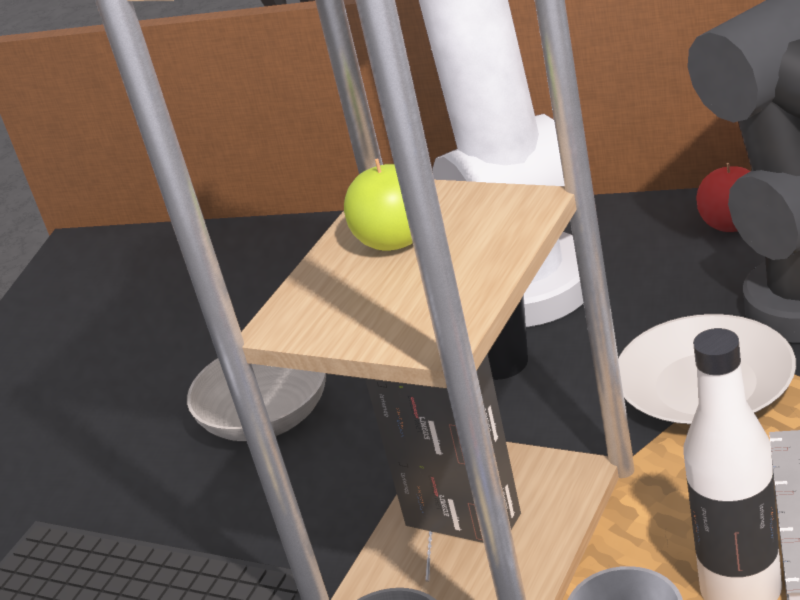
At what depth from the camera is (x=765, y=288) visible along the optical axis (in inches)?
51.27

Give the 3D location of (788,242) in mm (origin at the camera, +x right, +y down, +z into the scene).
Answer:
(338, -50, 1219)

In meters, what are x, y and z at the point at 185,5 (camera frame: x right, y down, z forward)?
(-0.755, -1.037, 4.930)

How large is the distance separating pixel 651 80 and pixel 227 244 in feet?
1.728

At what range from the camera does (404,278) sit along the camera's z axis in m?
0.982

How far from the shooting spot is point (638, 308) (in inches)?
54.23

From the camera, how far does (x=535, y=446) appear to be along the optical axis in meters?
1.217

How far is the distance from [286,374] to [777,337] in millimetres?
471

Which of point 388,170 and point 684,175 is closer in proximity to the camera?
point 388,170

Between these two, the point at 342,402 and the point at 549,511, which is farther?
the point at 342,402

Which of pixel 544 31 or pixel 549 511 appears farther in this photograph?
pixel 549 511

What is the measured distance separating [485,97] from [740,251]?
0.328 m

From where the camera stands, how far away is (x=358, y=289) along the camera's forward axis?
983mm

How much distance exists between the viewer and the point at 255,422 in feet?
3.220

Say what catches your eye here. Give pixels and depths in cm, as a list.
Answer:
- bottle [730, 480]: 96.0 cm

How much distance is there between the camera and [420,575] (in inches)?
43.95

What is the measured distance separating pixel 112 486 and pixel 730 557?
1.955ft

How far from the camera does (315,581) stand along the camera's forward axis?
3.513 ft
